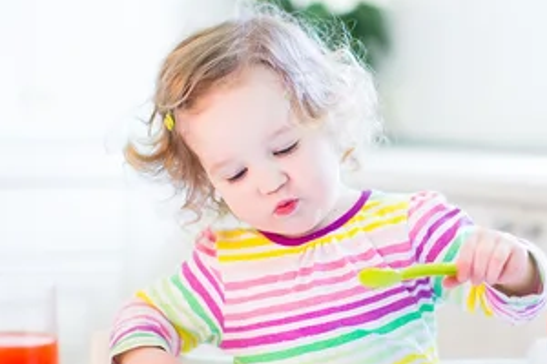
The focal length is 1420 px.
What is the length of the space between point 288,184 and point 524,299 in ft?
0.91

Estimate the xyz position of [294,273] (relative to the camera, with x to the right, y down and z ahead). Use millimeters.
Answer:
(22, 96, 1479)

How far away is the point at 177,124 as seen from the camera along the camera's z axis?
1469mm

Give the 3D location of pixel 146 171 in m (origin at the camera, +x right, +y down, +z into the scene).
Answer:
(-0.14, -0.01, 1.61)

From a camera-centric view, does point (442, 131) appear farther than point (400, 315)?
Yes

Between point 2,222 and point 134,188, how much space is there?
270 mm

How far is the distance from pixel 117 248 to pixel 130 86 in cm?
69

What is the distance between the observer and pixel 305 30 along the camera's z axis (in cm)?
182

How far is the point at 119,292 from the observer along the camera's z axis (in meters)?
2.91

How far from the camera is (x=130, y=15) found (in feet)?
11.4

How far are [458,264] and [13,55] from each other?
237 cm

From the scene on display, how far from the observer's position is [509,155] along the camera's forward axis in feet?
10.0

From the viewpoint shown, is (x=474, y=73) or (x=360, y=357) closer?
(x=360, y=357)

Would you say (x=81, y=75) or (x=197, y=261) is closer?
(x=197, y=261)

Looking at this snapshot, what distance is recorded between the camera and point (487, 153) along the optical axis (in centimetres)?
312

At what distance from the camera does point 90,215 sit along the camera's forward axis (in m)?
2.85

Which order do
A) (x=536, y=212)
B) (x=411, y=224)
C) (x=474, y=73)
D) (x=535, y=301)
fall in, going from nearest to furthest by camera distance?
(x=535, y=301), (x=411, y=224), (x=536, y=212), (x=474, y=73)

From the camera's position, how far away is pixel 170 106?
145cm

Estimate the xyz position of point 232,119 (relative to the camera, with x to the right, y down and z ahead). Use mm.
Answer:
(-40, -62, 1398)

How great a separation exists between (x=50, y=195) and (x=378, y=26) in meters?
1.05

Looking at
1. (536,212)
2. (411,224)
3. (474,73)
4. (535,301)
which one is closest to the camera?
(535,301)

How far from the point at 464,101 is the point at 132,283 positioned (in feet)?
3.09

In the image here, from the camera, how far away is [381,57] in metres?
3.56
